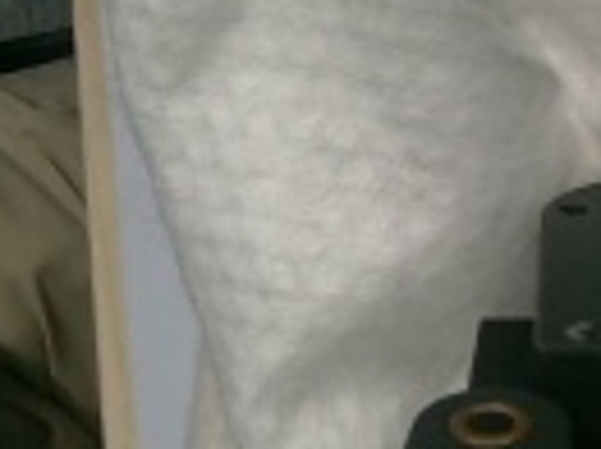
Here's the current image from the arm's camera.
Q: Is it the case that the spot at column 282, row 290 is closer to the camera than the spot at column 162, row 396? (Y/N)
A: Y
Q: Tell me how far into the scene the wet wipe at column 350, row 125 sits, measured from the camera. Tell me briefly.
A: That's 106 millimetres.
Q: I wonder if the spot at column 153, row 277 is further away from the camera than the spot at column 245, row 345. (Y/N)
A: Y
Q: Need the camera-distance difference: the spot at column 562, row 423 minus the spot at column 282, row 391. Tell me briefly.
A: Looks like -38 millimetres.
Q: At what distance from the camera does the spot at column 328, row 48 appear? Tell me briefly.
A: Close to 107 millimetres.
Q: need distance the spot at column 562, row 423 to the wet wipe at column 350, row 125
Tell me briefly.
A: 48 millimetres
